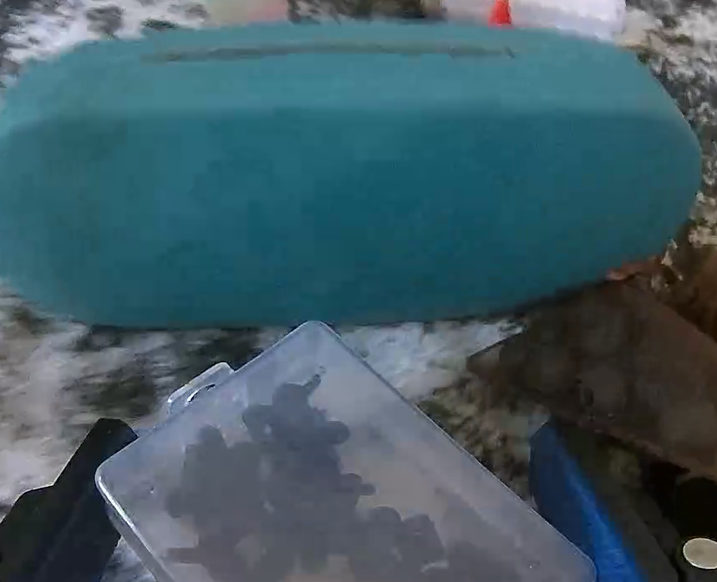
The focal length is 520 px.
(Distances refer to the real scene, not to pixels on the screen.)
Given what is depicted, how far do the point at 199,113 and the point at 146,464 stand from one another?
0.198 feet

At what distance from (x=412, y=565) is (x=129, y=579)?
6.5 cm

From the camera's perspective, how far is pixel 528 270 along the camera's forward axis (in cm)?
13.3

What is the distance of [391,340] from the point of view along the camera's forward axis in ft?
0.480

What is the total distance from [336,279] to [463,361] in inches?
1.55

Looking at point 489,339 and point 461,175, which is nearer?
point 461,175

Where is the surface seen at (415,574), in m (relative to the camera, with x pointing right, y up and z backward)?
(0.008, -0.040, -0.079)

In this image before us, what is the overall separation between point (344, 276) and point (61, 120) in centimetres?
6.5

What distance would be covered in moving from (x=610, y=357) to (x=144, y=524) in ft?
0.352

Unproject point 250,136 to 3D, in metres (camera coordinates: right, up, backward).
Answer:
(-0.019, 0.027, -0.104)

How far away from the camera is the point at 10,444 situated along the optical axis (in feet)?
0.402

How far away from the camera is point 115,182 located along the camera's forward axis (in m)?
0.107

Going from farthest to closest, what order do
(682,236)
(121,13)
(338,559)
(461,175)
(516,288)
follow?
1. (121,13)
2. (682,236)
3. (516,288)
4. (461,175)
5. (338,559)

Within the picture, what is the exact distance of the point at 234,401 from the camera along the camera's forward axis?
96 mm

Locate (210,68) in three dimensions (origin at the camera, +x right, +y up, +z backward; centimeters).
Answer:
(-2.8, 4.1, -10.5)

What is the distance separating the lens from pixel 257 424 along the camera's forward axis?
0.094 metres

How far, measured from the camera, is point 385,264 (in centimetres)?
12.6

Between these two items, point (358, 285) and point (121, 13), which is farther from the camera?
point (121, 13)

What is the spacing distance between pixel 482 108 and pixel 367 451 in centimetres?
6.3

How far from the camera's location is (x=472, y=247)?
0.125 m

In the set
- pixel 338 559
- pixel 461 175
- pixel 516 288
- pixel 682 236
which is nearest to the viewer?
pixel 338 559

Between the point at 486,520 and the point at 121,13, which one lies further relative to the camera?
the point at 121,13

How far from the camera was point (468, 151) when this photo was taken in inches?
4.29
